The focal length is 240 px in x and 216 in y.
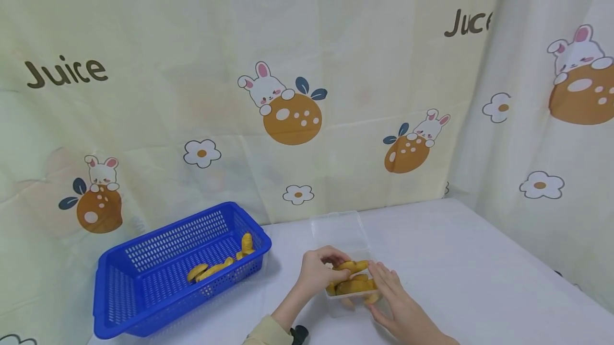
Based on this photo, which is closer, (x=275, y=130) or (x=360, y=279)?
(x=360, y=279)

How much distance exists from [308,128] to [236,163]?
216mm

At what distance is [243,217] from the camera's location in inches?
25.11

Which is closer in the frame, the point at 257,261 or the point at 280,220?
the point at 257,261

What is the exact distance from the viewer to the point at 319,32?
1.472ft

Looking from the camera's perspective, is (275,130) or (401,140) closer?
(275,130)

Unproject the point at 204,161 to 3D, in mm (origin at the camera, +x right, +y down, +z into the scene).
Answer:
(-238, -33, 610)

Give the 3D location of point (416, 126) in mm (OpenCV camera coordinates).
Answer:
(310, -132, 609)

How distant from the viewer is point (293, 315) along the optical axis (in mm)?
397

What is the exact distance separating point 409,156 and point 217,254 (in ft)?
2.032

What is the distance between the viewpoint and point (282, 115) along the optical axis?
529 mm

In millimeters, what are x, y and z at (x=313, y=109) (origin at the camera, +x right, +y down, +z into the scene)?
(36, -158, 529)

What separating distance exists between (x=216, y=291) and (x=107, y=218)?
1.101ft

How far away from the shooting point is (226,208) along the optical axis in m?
0.723

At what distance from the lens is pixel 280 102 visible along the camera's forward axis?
20.24 inches

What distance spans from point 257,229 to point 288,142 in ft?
0.841

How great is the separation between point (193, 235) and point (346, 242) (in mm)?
438

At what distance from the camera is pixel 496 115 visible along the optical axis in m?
0.666

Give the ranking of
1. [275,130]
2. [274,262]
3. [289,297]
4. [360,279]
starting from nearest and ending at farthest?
1. [289,297]
2. [360,279]
3. [275,130]
4. [274,262]

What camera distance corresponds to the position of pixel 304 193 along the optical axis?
67.7 centimetres

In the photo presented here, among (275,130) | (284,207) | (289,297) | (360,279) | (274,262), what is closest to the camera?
(289,297)

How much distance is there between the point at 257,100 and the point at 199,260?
49.6 centimetres

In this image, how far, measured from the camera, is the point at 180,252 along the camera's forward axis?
67.0 cm
